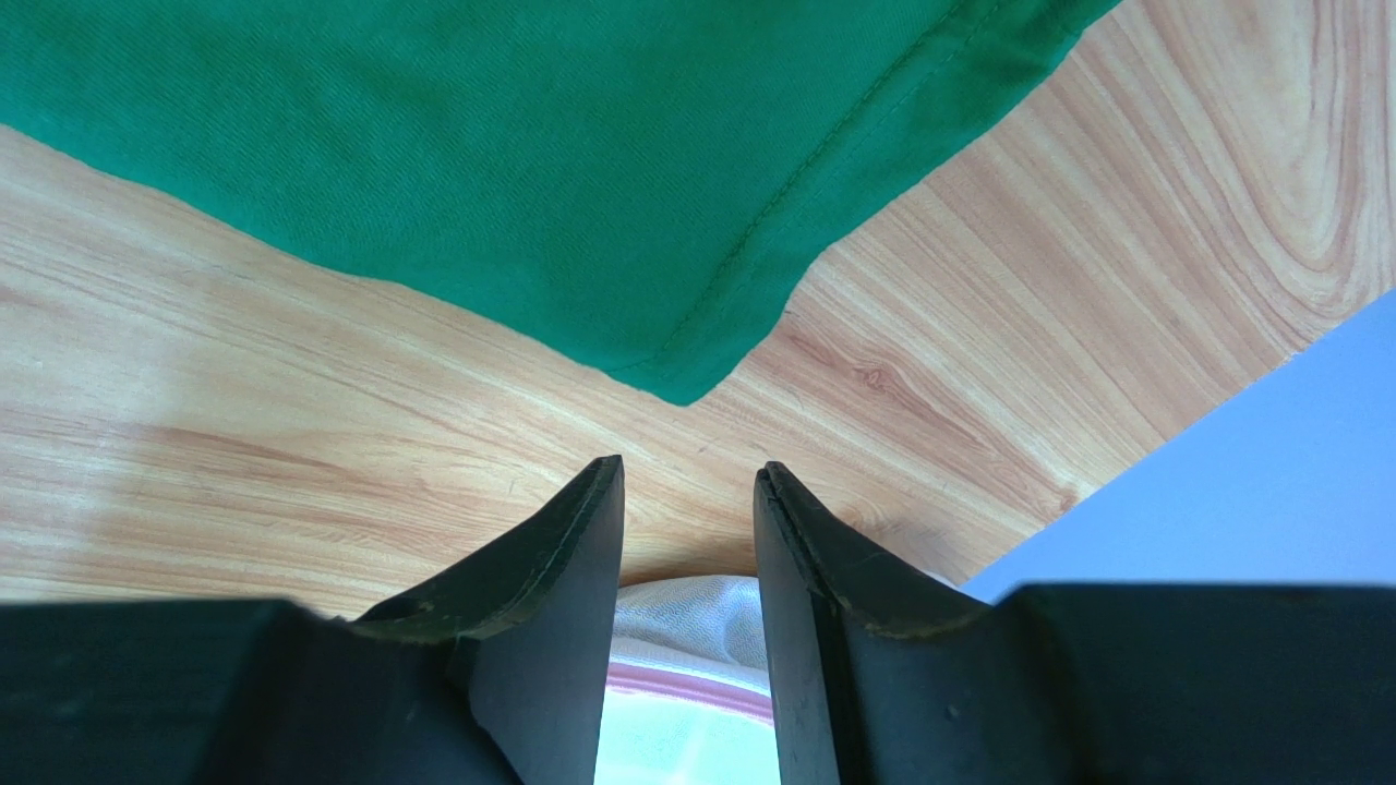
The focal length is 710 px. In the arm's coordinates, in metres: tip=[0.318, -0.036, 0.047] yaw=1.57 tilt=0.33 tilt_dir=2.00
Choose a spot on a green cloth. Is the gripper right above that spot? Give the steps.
Green cloth: at (593, 165)
Spot straight below the gripper: (652, 385)
Offset right in the image ≈ -0.008 m
Offset up in the image ≈ 0.056 m
Image right, in the arm's axes = (cos(yaw), sin(yaw)) = (cos(1.57), sin(1.57)) = (0.001, 1.000)
Image up, in the arm's axes = (-sin(yaw), cos(yaw)) = (-1.000, 0.001)
Move = offset right * image right + offset up * image up = -0.008 * (0.001, 1.000) + 0.056 * (-1.000, 0.001) = (-0.056, -0.008) m
New position = tip + move = (0.318, -0.036) + (-0.056, -0.008) = (0.262, -0.044) m
Distance to move = sqrt((-0.056)^2 + (-0.008)^2) = 0.057 m
Lined up (within 0.02 m)? 0.057 >= 0.02, so no
